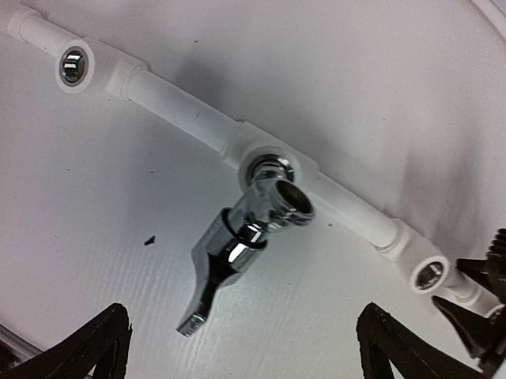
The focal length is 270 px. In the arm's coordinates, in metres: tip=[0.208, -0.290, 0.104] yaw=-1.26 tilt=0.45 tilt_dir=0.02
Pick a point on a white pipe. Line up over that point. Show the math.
White pipe: at (178, 103)
Going straight down, the gripper lands at: (227, 249)
Error right in the picture ≈ -0.035 m
Error up in the picture ≈ 0.107 m
Picture right, in the arm's axes = (cos(yaw), sin(yaw)) = (cos(-1.26), sin(-1.26)) = (0.306, -0.952)
Picture up, in the arm's axes = (-sin(yaw), cos(yaw)) = (0.952, 0.306)
Move = error right × picture right + error up × picture up = -0.035 × (0.306, -0.952) + 0.107 × (0.952, 0.306) = (0.091, 0.066) m
New position = tip + move = (0.208, -0.290) + (0.091, 0.066) = (0.299, -0.224) m
Distance to move = √(0.091² + 0.066²) = 0.112 m
Lined up to begin with (within 0.02 m)? 0.112 ≥ 0.02, so no
